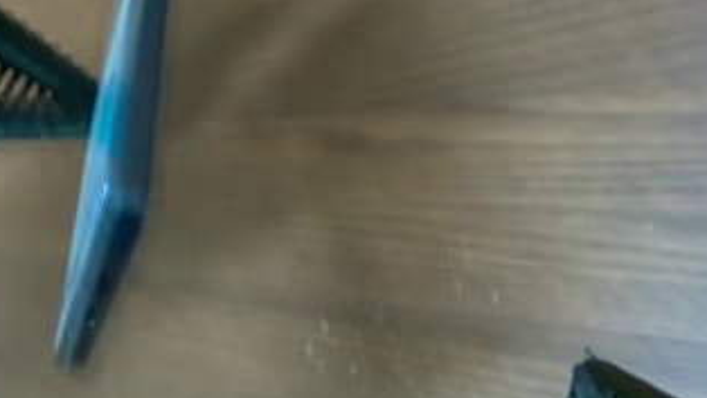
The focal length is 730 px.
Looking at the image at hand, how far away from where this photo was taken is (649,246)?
0.228 m

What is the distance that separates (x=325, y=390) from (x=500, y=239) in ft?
0.270

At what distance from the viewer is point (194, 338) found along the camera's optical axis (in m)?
0.312

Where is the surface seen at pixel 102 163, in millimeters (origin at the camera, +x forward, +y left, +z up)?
(122, 43, 6)

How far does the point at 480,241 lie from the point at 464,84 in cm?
5.9

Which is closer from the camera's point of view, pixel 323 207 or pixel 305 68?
pixel 323 207

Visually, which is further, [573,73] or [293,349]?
[293,349]

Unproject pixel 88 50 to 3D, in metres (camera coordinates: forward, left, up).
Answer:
(0.428, 0.164, 0.092)

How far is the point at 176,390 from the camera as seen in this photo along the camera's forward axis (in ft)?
1.015

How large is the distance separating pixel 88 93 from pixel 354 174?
0.115 metres

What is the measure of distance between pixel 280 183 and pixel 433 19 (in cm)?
9.1

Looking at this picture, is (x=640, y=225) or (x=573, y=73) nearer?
(x=640, y=225)

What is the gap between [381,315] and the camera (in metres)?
0.267

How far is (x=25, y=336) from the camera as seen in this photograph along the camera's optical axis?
381mm

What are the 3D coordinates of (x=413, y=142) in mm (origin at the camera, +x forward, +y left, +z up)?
(280, -21, 21)

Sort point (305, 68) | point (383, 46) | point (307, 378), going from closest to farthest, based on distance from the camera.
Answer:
1. point (307, 378)
2. point (383, 46)
3. point (305, 68)

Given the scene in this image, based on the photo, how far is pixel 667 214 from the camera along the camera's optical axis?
0.748 ft

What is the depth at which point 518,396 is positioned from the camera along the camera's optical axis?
23.6 cm

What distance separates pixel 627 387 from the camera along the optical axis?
0.093 metres

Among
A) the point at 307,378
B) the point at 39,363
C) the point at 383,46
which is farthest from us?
the point at 39,363

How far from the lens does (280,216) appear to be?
0.998 ft

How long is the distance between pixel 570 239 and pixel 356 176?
83 mm

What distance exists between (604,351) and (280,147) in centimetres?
14.9
